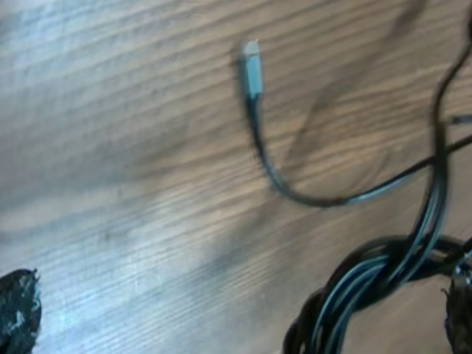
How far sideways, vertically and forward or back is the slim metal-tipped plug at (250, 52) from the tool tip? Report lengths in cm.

right: 0.1 centimetres; up: 1.8 centimetres; forward: 15.9 centimetres

